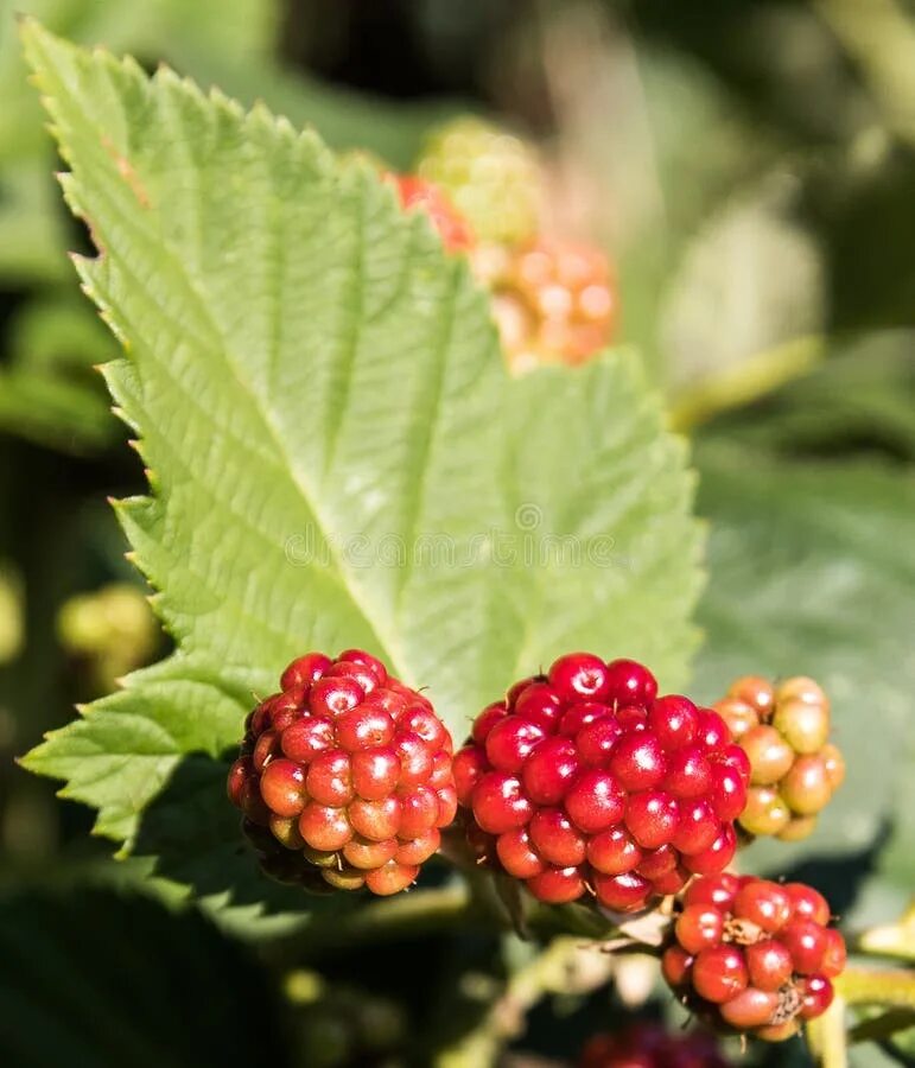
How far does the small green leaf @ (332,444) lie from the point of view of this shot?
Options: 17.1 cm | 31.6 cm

17.1 cm

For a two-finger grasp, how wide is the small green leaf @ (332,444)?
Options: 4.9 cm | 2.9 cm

4.9 cm

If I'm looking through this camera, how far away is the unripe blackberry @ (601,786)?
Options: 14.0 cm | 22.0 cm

14.0 cm

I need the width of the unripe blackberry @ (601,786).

1.9 cm

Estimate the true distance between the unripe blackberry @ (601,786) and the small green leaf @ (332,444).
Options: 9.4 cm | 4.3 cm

4.3 cm

